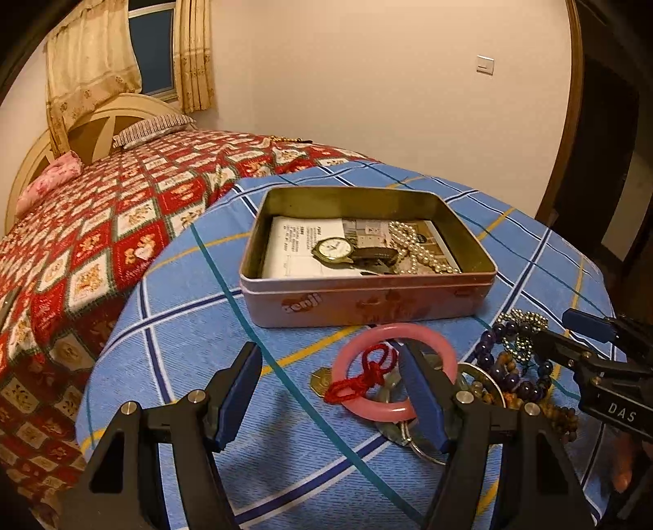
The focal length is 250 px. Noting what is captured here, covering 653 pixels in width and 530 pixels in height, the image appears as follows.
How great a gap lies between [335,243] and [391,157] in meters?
1.362

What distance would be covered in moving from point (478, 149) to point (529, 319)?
3.936ft

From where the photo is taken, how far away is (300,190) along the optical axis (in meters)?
0.263

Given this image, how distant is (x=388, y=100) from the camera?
3.710 ft

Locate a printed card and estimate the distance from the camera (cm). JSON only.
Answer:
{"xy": [294, 249], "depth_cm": 25.0}

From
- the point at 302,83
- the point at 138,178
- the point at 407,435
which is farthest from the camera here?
the point at 302,83

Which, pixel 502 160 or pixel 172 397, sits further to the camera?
pixel 502 160

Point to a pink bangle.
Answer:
(392, 327)

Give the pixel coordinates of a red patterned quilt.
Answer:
[102, 245]

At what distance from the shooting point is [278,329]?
0.598ft

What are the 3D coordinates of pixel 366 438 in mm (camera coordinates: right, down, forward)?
(22, 91, 123)

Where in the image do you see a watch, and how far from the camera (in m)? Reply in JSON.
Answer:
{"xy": [333, 249], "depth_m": 0.235}

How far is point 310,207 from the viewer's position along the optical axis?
0.281 m

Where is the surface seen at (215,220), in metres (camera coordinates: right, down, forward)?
(-0.138, -0.074, 0.278)

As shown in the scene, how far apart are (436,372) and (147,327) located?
201mm

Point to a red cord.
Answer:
[363,379]

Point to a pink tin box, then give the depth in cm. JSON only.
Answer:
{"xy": [367, 300], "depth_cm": 17.0}

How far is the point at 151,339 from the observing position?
154 millimetres

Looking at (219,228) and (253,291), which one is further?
(219,228)

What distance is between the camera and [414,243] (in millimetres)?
244

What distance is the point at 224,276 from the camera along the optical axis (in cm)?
21.5

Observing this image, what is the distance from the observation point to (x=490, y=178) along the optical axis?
3.278ft

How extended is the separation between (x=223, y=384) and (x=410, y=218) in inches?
11.14
